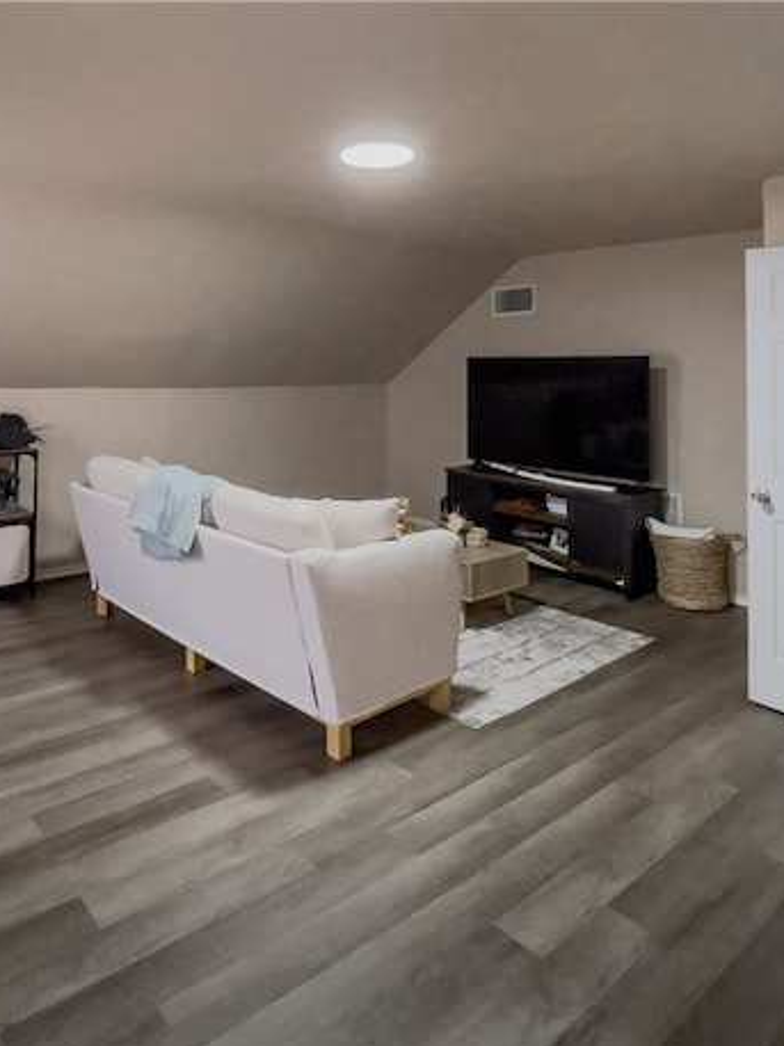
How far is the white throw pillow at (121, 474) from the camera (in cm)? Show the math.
Edges: (86, 463), (146, 475)
Real size ≈ 31.3 cm
Size in the image = √((146 − 86)² + (475 − 463)²) = 61 px
Focal length ≈ 810 px
Depth = focal length × real size ÷ size in the image = 810 × 31.3 ÷ 61 = 415.6 cm
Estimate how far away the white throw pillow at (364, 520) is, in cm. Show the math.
Edges: (320, 514), (403, 512)
Real size ≈ 32.4 cm
Size in the image = √((403 − 320)² + (514 − 512)²) = 83 px
Depth = focal length × real size ÷ size in the image = 810 × 32.4 ÷ 83 = 316.2 cm
